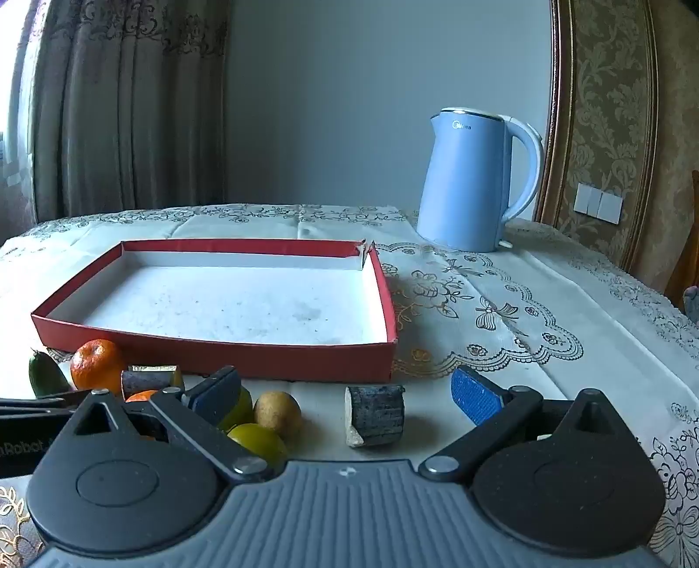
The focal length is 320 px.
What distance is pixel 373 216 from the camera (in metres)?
0.627

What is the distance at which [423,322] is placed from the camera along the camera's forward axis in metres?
0.304

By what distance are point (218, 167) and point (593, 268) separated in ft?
4.503

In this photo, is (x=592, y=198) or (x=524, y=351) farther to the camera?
(x=592, y=198)

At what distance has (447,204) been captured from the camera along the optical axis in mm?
496

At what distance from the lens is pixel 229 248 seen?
1.197 feet

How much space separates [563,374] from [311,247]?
0.297m

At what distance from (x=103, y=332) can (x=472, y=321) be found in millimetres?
327

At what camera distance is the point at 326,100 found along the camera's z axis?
1096 millimetres

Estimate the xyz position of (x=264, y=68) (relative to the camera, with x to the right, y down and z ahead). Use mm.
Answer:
(-332, -901, 1072)

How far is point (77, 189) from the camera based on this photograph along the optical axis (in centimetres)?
63.8

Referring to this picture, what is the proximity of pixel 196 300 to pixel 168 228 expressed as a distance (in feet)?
0.899

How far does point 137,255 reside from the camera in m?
0.354

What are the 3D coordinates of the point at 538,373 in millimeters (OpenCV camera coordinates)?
(164, 70, 238)

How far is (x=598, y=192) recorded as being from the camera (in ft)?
2.479

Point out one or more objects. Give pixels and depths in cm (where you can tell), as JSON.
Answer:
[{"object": "dark chunk", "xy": [375, 414], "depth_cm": 16.5}, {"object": "yellow-brown fruit", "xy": [277, 414], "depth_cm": 16.7}, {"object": "dark green avocado", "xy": [45, 373]}, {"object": "empty red box lid", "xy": [245, 356], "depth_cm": 20.3}, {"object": "light blue electric kettle", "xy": [475, 184], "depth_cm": 46.7}]

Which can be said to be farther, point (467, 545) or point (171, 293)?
point (171, 293)
